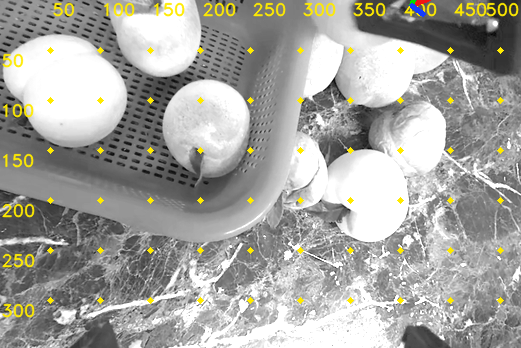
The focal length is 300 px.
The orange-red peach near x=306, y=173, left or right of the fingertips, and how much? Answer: right 0.042 m
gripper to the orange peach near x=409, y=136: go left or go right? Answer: right
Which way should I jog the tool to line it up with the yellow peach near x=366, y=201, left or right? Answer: right
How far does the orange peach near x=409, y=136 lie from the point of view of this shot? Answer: 0.299 m
